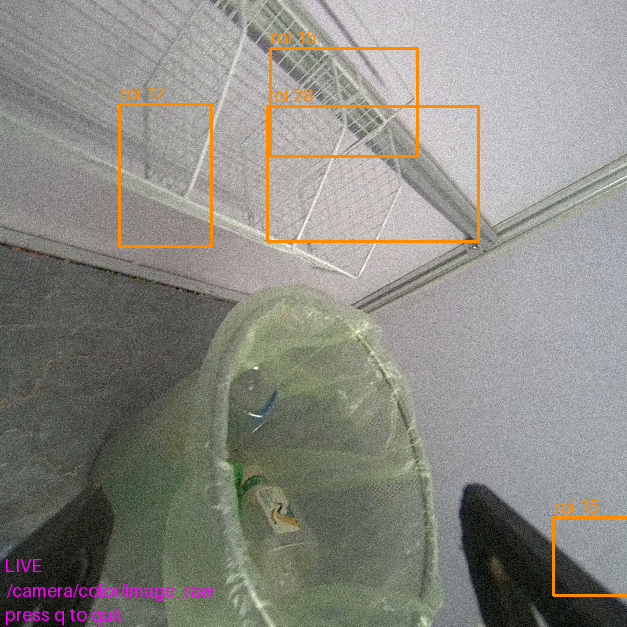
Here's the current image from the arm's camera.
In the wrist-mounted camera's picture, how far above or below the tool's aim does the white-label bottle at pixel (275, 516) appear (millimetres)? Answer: 262 millimeters down
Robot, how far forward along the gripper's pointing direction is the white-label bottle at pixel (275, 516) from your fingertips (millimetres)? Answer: 180 millimeters
